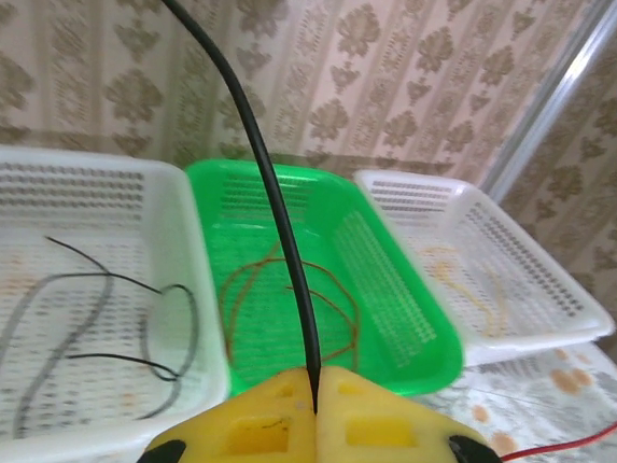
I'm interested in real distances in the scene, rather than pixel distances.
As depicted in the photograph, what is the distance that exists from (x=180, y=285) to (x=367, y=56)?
42.4 cm

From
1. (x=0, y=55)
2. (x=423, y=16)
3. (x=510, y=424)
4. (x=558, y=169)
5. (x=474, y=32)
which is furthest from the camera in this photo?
(x=558, y=169)

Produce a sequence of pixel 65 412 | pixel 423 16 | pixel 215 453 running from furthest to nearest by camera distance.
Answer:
pixel 423 16, pixel 65 412, pixel 215 453

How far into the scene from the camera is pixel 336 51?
1.926 ft

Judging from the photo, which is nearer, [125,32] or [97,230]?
[125,32]

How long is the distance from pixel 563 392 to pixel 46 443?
1.974 feet

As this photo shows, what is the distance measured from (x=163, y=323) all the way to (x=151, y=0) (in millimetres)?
357

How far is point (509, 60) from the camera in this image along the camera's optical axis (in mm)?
709

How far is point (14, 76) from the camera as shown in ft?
1.532

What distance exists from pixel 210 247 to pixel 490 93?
0.555m

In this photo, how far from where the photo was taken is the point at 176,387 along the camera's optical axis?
37.8 centimetres

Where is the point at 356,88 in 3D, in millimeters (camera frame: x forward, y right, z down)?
(638, 73, -216)

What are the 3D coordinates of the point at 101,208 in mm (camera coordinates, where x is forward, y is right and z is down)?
(517, -256, -29)

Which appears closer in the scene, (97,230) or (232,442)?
(232,442)

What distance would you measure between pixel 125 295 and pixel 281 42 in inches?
14.67

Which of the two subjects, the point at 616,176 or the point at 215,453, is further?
the point at 616,176

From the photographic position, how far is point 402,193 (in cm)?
71.8

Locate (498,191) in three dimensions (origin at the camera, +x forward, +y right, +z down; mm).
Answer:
(881, 399, -85)

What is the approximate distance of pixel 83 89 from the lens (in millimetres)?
501

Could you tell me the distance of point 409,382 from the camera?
1.234ft

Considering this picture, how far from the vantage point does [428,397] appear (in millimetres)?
489

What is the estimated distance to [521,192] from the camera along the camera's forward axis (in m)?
0.851

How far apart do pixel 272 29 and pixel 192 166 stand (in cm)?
20.4
